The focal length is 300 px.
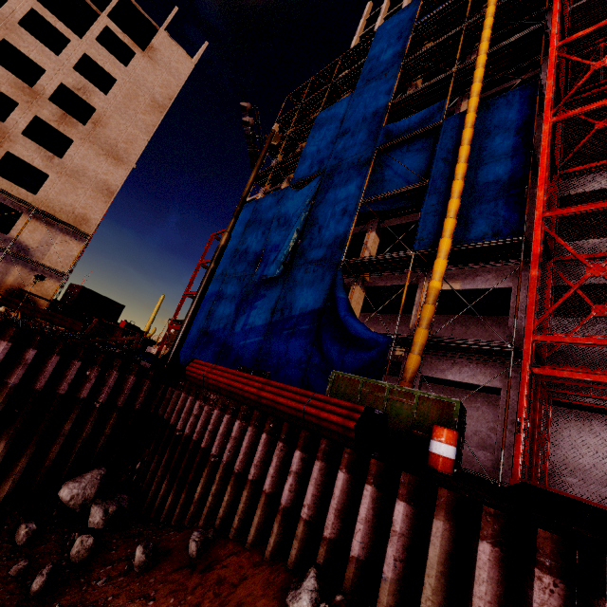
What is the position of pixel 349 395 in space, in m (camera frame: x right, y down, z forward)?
(1.37, 2.75, 9.02)

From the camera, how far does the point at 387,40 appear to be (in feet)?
78.8

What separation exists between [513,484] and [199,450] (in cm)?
706

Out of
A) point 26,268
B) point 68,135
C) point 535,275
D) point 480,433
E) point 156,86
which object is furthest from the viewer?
point 156,86

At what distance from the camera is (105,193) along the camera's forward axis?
95.4 ft

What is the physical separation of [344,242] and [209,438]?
12353mm

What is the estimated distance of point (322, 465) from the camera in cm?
508

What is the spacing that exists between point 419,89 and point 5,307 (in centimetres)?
2998

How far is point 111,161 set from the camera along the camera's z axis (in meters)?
29.4

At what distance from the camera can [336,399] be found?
5.79 metres

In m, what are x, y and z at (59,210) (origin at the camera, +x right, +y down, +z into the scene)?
(-21.44, -8.20, 26.64)

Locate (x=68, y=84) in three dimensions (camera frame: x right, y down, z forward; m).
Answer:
(-21.00, -19.56, 27.16)

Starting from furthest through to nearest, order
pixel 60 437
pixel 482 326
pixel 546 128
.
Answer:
pixel 482 326, pixel 546 128, pixel 60 437

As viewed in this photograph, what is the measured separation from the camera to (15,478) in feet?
24.1

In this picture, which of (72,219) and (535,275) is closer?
(535,275)

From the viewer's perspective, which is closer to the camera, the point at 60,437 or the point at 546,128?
the point at 60,437

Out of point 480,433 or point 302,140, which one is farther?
point 302,140

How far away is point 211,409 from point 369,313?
590 inches

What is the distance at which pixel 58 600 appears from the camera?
520 cm

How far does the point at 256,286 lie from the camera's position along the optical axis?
20.9 meters

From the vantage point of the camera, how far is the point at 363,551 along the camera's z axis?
13.6 ft

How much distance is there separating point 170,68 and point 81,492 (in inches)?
1617

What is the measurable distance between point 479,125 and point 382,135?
616 cm
